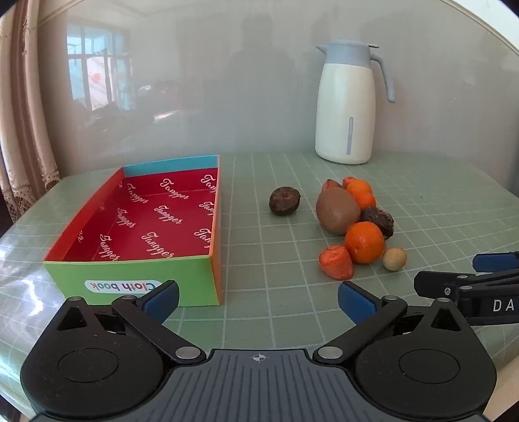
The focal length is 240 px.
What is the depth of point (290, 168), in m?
0.460
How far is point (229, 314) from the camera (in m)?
0.191
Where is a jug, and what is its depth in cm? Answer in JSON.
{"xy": [344, 122], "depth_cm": 42.5}
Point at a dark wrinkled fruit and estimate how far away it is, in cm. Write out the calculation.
Position in the image: (285, 200)
Endpoints: (269, 201), (299, 201)
Apparent span = 299 - 269 = 30 px
Actual span: about 4.0 cm
Depth = focal length * actual span / apparent span = 240 * 4.0 / 30 = 32.0 cm
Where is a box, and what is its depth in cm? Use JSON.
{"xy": [148, 227], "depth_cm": 29.7}
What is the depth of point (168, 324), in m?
0.179
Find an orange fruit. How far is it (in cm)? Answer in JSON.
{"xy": [363, 239], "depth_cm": 21.8}
